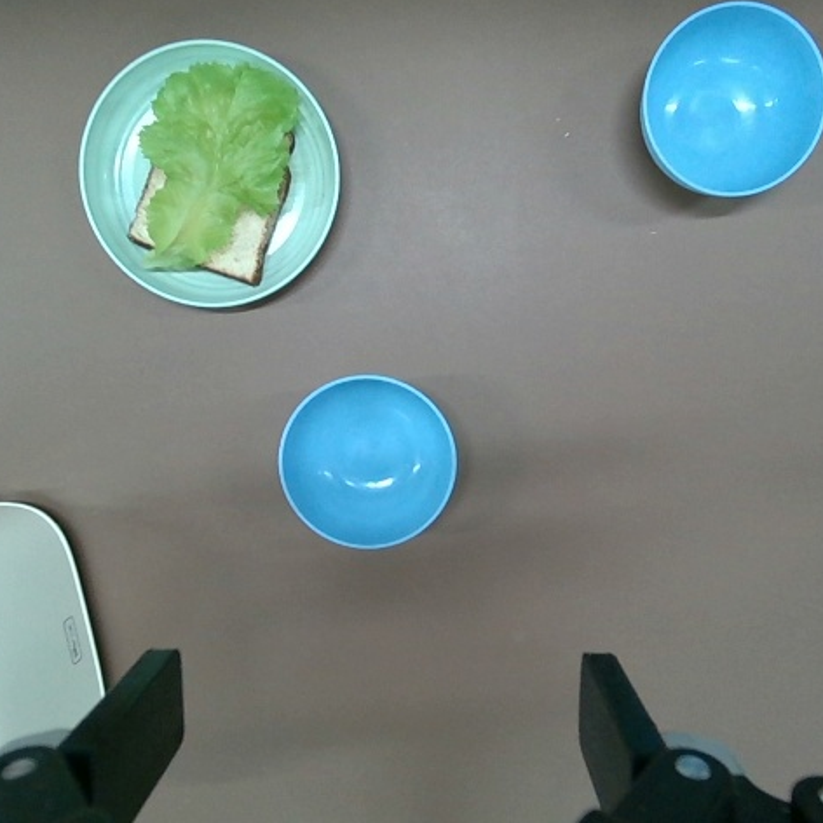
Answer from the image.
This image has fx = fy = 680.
Hey, how wide's the green plate in millimetres?
Answer: 200
How far does the blue bowl near <733, 108> lie from the point of view of this shot in millimetres?
Answer: 524
The blue bowl near <733, 108> and the green plate near <114, 168>: distance in millimetres?
Answer: 487
